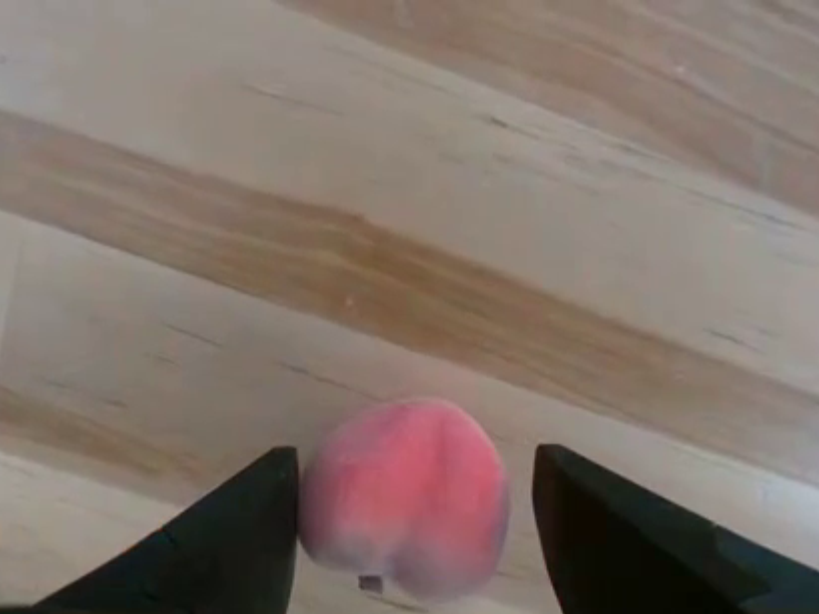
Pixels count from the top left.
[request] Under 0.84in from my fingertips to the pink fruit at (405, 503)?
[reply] yes
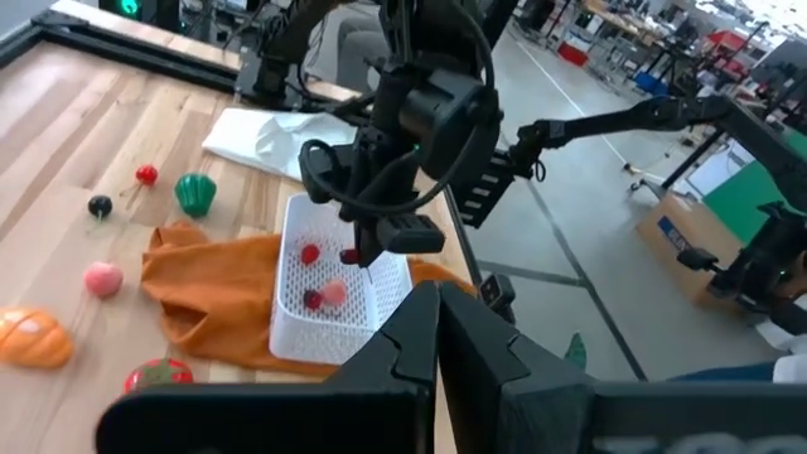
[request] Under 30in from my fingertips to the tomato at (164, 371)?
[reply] yes
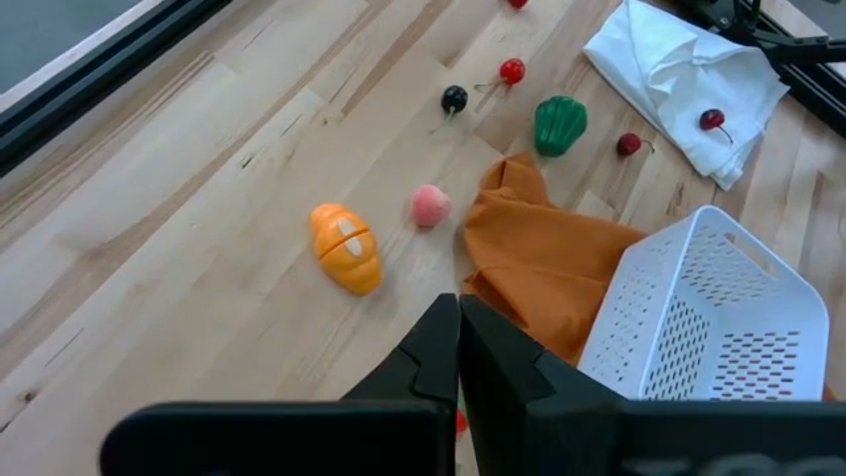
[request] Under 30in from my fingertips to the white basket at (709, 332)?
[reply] yes
